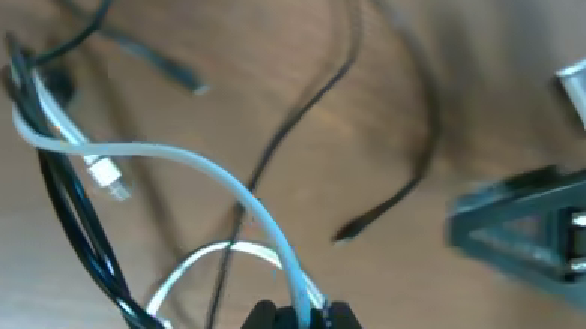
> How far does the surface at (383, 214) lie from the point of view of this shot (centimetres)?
approximately 39.2cm
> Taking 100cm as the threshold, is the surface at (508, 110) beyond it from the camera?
nope
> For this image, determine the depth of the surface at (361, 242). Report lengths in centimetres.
approximately 37.8cm
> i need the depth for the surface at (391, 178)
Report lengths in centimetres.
approximately 39.9cm
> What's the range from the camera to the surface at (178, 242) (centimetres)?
approximately 30.4cm
